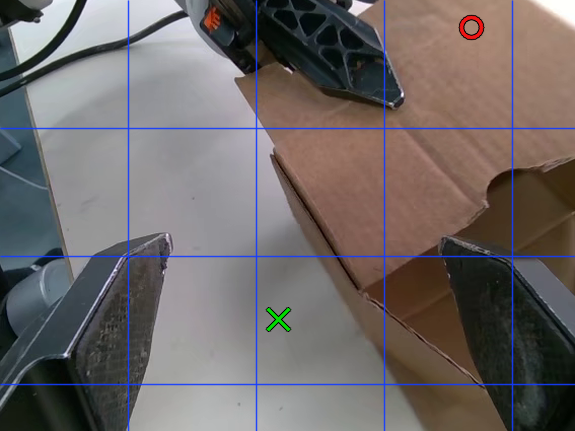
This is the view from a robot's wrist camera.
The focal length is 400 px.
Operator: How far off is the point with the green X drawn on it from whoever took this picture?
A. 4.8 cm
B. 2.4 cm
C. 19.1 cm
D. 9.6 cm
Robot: C
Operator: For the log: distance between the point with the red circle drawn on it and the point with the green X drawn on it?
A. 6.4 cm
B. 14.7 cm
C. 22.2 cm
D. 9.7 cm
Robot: B
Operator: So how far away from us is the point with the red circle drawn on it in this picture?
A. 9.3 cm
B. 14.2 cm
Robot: B
